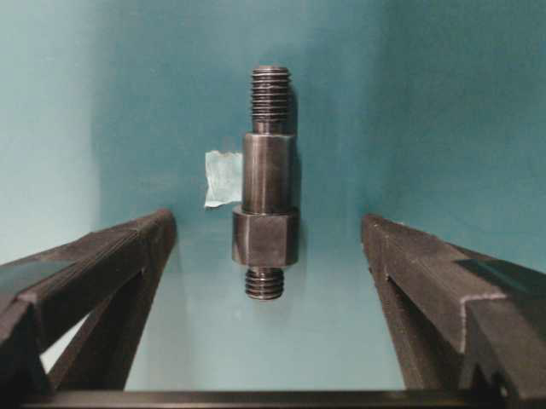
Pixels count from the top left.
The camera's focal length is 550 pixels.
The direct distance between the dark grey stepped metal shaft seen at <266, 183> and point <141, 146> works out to thirty-nine millimetres.
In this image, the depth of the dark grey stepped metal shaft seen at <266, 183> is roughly one hundred fifty-eight millimetres.
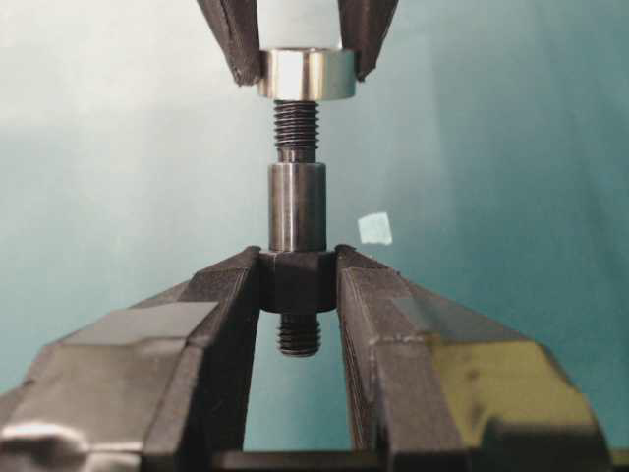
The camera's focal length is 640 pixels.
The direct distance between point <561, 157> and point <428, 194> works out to fifty-four millimetres.
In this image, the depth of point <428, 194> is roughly two hundred forty-nine millimetres.
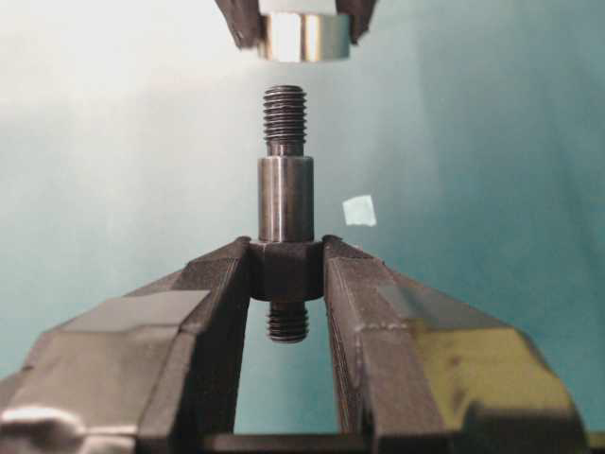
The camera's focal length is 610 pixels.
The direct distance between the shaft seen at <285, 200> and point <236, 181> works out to one hundred seven millimetres.
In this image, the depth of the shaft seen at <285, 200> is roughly one hundred fifty-four millimetres.
